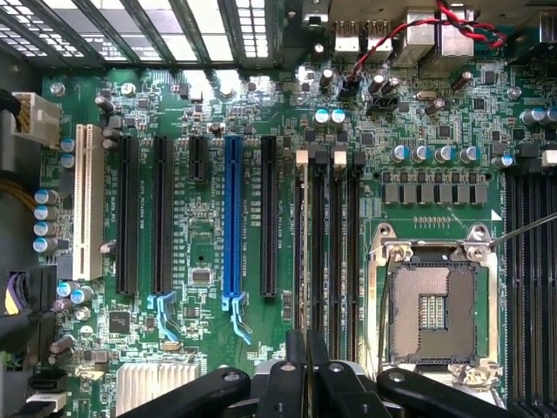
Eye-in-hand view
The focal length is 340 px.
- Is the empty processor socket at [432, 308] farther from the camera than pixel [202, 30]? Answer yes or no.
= Yes.
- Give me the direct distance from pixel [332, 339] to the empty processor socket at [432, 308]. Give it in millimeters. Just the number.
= 61
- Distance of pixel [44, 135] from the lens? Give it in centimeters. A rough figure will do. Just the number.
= 19
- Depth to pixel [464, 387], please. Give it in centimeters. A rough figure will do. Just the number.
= 19
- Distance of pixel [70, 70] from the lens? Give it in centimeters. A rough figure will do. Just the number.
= 20
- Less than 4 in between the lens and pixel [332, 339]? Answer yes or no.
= No.
